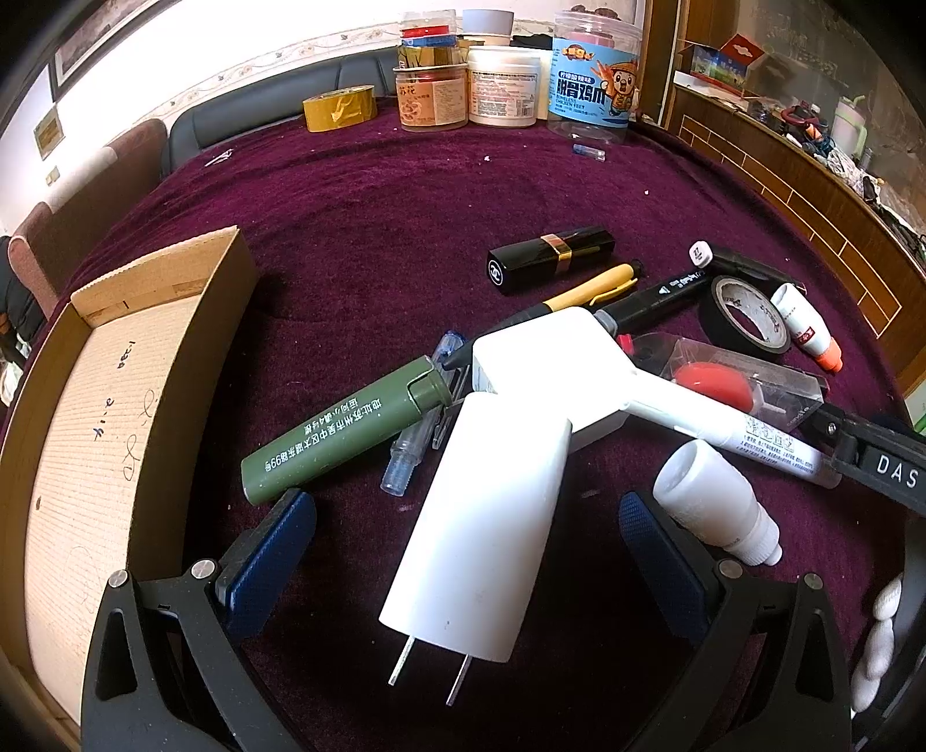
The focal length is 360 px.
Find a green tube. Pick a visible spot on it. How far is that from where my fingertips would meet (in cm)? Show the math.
Where the fingertips would meet: pixel (464, 483), depth ≈ 13.1 cm
Green tube: pixel (374, 413), depth ≈ 10.7 cm
Forward = object depth - fingertip depth = 10.7 - 13.1 = -2.4 cm
Right of the fingertips ≈ -2.8 cm
Down from the fingertips ≈ -2.8 cm
Straight-line distance = √(forward² + right² + down²) = √((-2.4)² + (-2.8)² + (-2.8)²) = 4.6 cm
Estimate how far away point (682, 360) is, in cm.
12.0
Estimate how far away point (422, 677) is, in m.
0.08
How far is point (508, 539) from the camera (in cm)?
6.4
